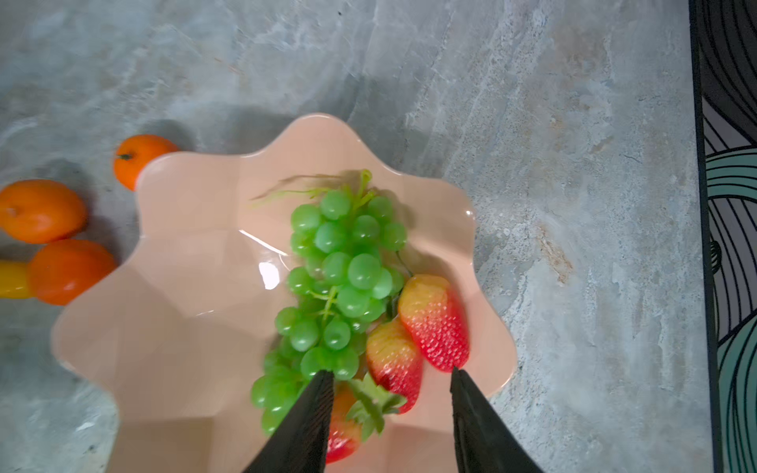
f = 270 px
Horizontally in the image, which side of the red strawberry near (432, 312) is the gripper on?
Left.
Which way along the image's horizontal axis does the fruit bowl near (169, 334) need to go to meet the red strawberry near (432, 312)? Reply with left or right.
Right.
